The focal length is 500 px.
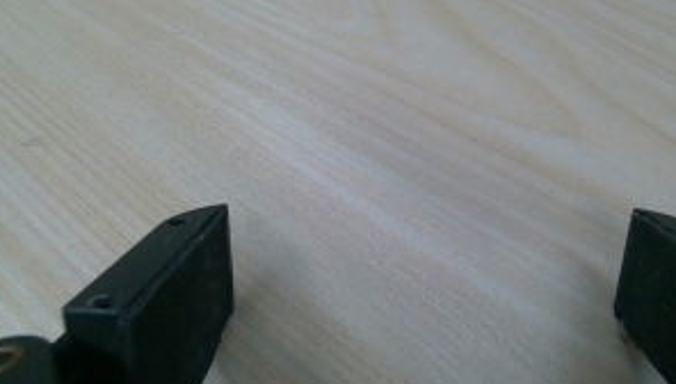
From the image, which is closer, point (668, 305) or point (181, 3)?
point (668, 305)

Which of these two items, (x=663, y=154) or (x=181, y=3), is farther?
(x=181, y=3)

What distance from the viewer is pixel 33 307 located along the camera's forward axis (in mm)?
107

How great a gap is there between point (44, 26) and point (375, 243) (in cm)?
11.8

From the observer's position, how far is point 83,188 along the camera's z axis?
12.1 cm

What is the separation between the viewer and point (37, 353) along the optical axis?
5.8cm

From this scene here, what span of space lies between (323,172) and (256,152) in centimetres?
1.7

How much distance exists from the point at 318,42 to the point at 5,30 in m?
0.09

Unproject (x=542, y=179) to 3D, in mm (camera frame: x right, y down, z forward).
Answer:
(48, -3, 113)

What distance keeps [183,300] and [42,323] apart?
51 mm

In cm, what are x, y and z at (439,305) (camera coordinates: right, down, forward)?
(2.1, 2.3, 10.0)

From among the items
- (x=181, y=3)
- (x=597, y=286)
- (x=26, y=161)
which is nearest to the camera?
(x=597, y=286)

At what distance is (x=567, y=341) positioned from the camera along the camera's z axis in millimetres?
95

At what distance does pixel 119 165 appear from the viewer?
123mm

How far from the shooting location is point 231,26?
145 millimetres

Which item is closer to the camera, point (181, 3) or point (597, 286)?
point (597, 286)

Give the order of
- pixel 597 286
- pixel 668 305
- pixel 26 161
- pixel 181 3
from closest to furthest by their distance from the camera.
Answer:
1. pixel 668 305
2. pixel 597 286
3. pixel 26 161
4. pixel 181 3

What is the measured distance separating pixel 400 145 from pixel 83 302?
3.12 inches

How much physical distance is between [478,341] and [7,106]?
0.429 feet

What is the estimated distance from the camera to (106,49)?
144 millimetres

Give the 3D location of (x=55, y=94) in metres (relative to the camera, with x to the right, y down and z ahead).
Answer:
(-0.074, -0.026, 0.136)

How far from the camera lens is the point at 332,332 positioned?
3.92 inches

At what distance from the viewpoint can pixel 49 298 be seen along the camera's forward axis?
108 mm
